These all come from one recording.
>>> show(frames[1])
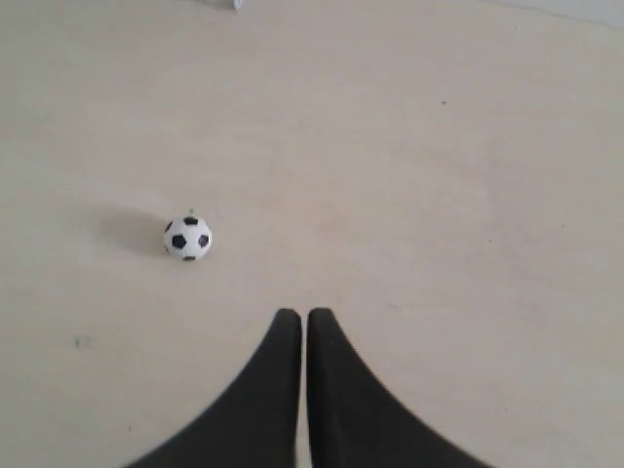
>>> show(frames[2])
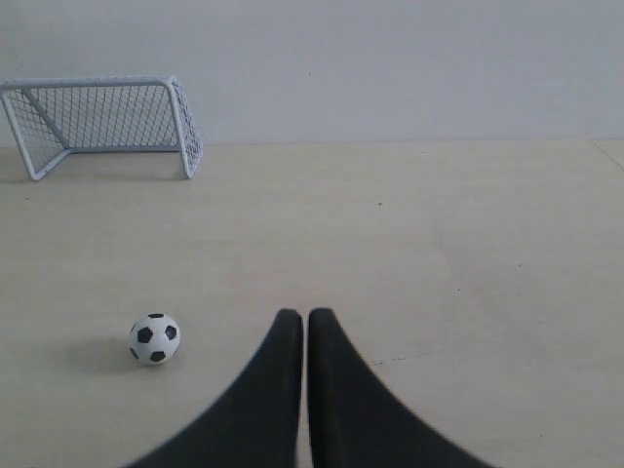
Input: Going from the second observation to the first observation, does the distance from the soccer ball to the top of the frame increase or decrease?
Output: Decrease.
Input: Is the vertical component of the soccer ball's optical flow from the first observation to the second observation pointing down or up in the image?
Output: Down.
